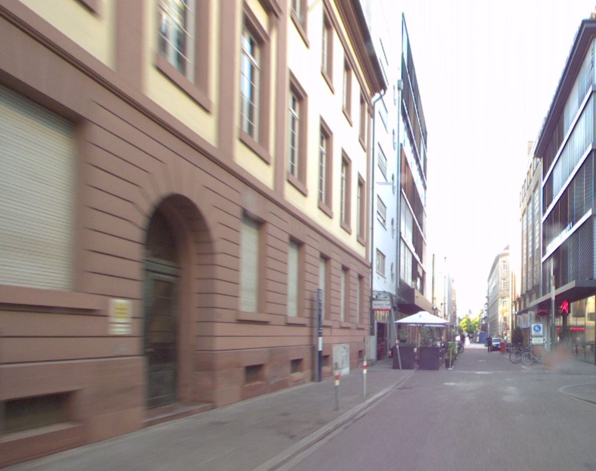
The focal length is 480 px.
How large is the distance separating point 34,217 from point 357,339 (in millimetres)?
15452

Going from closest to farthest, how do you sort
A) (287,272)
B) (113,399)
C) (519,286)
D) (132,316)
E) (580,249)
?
(113,399) < (132,316) < (287,272) < (580,249) < (519,286)

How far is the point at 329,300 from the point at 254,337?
6.18m

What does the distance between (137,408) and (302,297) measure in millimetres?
7544

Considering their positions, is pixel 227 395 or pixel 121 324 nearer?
pixel 121 324

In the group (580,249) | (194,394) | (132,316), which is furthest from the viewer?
(580,249)

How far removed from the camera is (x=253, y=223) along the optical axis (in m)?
12.3

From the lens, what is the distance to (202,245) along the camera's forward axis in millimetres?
9855

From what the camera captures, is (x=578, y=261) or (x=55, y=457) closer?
(x=55, y=457)

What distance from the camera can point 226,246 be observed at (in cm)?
1044

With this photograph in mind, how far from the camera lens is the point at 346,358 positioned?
56.4 feet

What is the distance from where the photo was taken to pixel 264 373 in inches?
458

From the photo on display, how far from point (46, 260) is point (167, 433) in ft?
8.72

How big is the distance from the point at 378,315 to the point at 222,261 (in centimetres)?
1650

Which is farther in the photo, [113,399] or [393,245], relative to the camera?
[393,245]

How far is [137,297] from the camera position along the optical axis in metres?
7.88

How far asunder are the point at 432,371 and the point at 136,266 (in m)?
13.9

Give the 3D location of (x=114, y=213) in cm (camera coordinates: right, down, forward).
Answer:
(-230, -20, 759)

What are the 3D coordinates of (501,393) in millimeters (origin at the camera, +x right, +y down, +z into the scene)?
(5294, 4012, 11405)

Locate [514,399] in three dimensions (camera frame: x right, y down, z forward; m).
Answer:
(4.97, 3.70, 9.98)

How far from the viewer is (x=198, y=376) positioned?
9709mm

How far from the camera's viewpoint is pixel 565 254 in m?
27.7

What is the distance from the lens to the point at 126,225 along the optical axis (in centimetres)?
780
